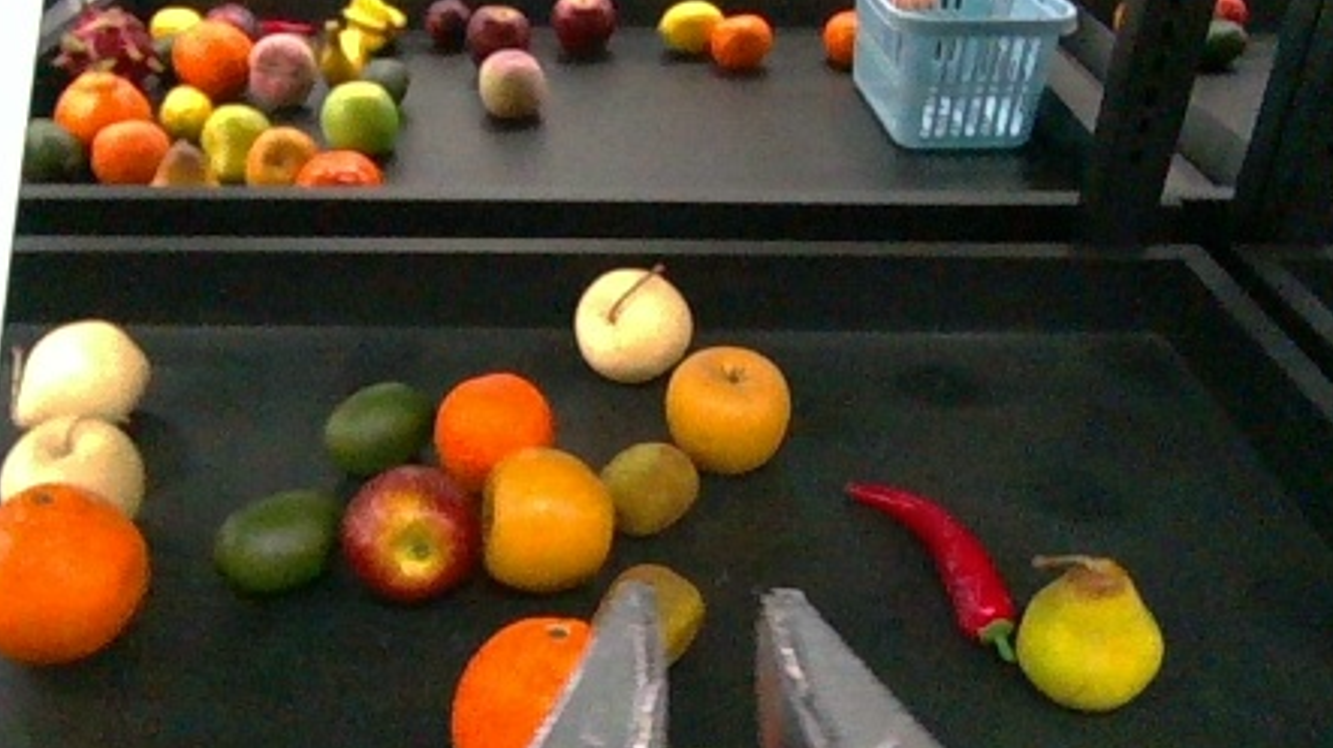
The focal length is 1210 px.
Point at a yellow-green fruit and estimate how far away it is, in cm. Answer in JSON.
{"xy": [1087, 631], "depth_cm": 64.4}
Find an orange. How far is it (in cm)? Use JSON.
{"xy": [517, 677], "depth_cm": 58.2}
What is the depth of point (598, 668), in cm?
8.4
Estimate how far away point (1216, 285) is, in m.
0.945
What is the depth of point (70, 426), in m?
0.783
